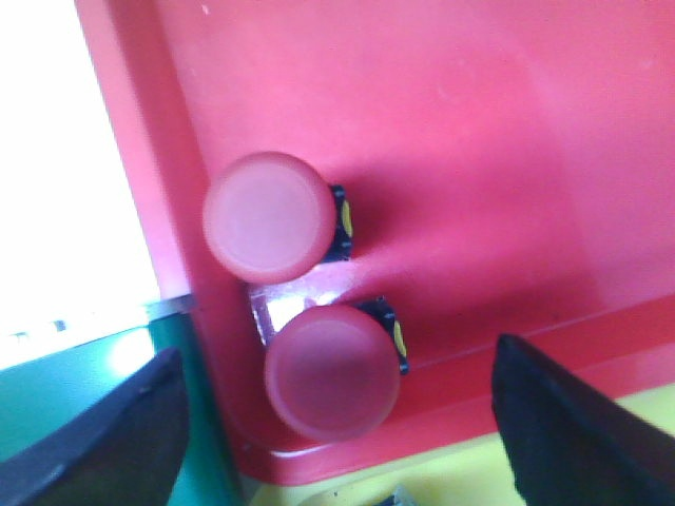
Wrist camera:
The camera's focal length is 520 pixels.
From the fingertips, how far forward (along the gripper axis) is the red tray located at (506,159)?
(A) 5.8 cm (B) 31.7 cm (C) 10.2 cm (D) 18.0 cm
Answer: (C) 10.2 cm
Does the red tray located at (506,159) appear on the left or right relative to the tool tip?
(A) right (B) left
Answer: (A) right
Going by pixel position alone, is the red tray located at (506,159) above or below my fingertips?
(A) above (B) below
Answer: (A) above
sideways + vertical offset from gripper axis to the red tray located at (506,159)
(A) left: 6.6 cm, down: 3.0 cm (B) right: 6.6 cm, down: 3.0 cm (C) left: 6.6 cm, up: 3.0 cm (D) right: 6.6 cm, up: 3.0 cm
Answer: (D) right: 6.6 cm, up: 3.0 cm
